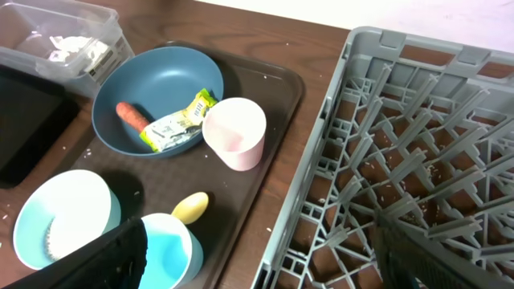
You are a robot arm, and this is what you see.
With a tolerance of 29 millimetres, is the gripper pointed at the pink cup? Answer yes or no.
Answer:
No.
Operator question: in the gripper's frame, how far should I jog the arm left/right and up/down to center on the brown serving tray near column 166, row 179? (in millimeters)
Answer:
128 millimetres to the left, 132 millimetres down.
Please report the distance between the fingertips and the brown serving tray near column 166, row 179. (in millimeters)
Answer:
Approx. 308 millimetres.
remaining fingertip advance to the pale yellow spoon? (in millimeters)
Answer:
Approx. 201 millimetres.
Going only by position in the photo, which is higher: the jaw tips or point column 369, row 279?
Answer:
The jaw tips.
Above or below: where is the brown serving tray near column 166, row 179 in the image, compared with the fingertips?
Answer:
Above.
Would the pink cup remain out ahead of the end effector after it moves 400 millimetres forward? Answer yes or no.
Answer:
No.
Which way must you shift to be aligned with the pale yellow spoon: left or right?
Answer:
Left.
